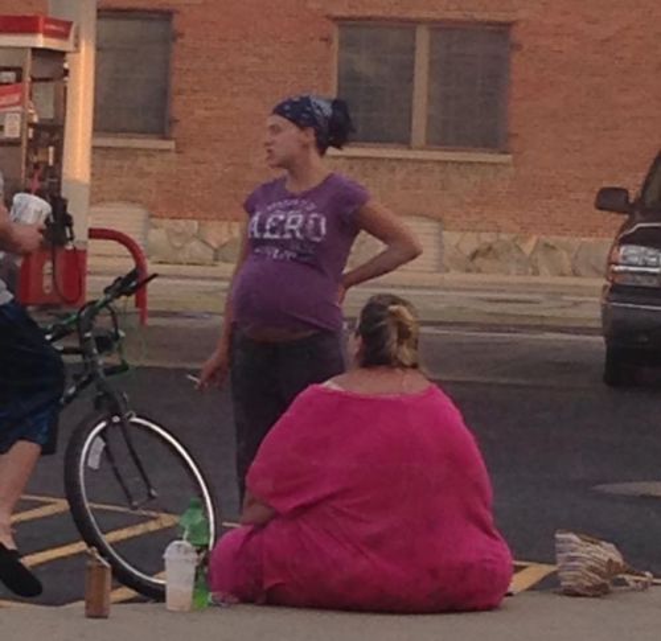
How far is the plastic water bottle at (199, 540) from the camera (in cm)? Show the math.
Endpoints: (189, 502), (208, 605)
Real size ≈ 36.2 cm
Size in the image = sqrt((208 - 189)^2 + (605 - 502)^2) = 105 px
Focal length ≈ 3130 px
Distance from the camera = focal length * real size / size in the image = 3130 * 36.2 / 105 = 1079.1 cm
